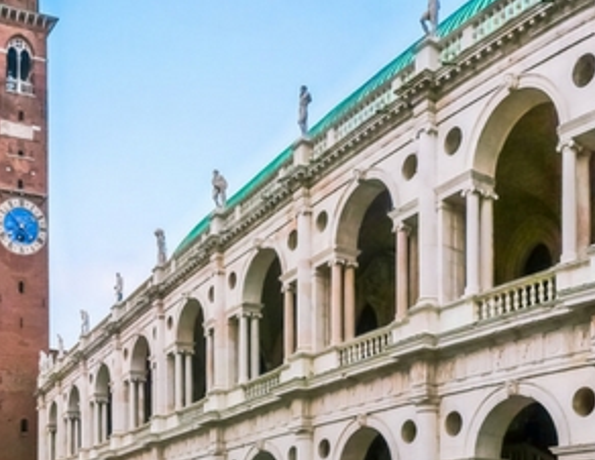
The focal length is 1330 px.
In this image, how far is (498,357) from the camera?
28.0 m

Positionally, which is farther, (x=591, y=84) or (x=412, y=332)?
(x=412, y=332)

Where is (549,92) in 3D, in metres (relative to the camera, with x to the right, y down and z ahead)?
(5.14, -2.82, 26.96)

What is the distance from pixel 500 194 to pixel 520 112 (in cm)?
563

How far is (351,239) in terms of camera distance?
37.3 metres

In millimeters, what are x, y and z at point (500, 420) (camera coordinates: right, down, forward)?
(4375, 4122, 28611)

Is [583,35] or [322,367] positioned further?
[322,367]

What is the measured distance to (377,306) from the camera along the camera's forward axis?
44.4 meters

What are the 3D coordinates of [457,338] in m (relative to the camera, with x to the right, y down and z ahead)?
(3.52, 2.41, 29.24)

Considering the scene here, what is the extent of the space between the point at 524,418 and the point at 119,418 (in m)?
28.5

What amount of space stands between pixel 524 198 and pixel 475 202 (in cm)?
563

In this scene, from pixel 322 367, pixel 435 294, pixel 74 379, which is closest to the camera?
pixel 435 294

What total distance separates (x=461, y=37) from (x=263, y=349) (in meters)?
22.7

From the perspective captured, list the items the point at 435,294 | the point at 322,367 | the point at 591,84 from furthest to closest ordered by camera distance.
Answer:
the point at 322,367, the point at 435,294, the point at 591,84

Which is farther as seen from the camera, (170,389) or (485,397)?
(170,389)

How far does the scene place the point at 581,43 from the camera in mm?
26164

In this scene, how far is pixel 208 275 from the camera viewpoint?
156 feet

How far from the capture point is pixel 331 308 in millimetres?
37483

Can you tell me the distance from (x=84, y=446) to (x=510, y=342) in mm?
42052

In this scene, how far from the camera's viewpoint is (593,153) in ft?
91.5

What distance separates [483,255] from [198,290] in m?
20.8

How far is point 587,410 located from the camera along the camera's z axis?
986 inches

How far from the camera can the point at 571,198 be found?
26.2 meters
